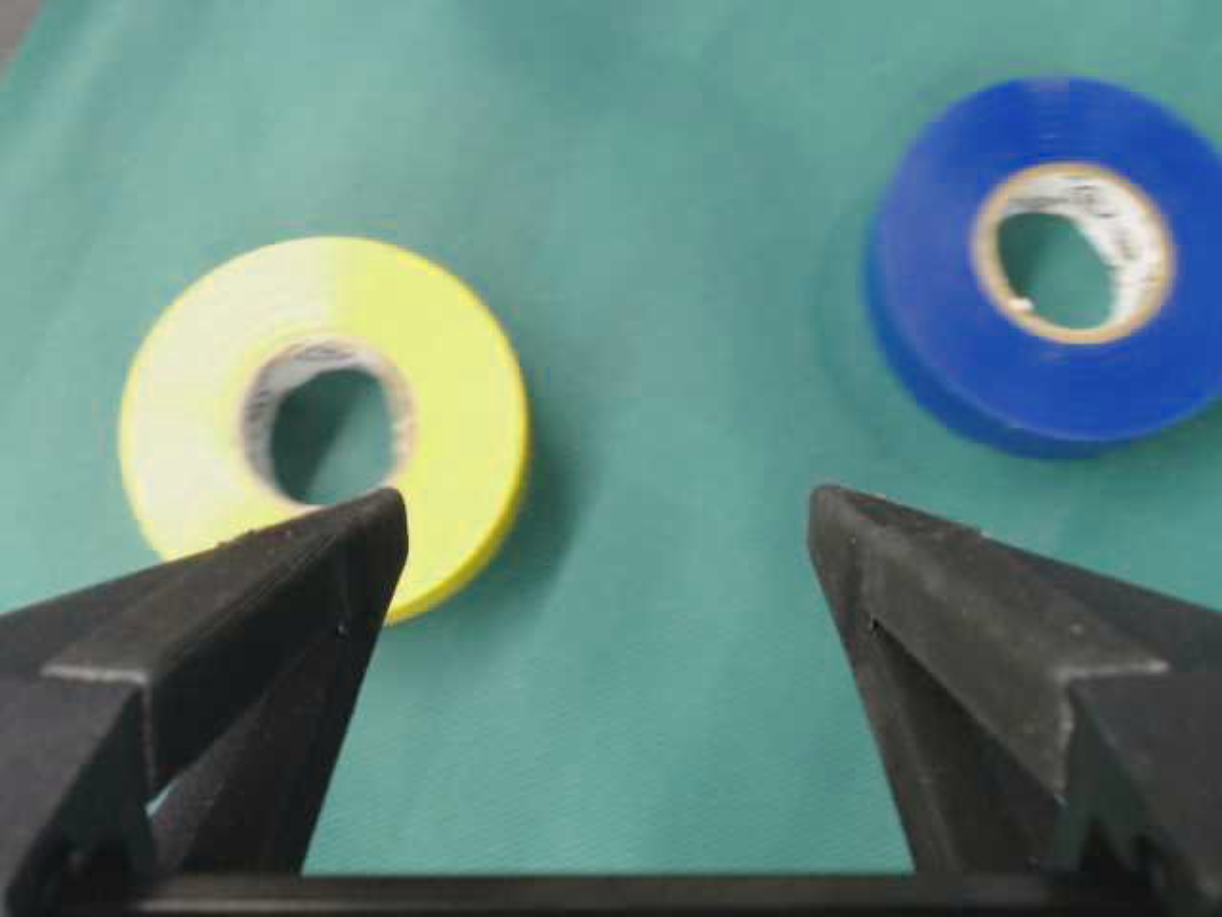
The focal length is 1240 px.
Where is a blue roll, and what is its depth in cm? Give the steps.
Location: (936, 325)
Endpoints: (1043, 79), (1043, 455)
Size in the image = 455 - 79 = 376 px
Real size ≈ 7.3 cm
Depth = focal length × real size / size in the image = 1240 × 7.3 / 376 = 24.1 cm
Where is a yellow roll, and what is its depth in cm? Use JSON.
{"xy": [461, 402], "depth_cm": 22.6}
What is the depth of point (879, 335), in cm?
24.3
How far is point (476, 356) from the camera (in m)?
0.23
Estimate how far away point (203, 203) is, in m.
0.26
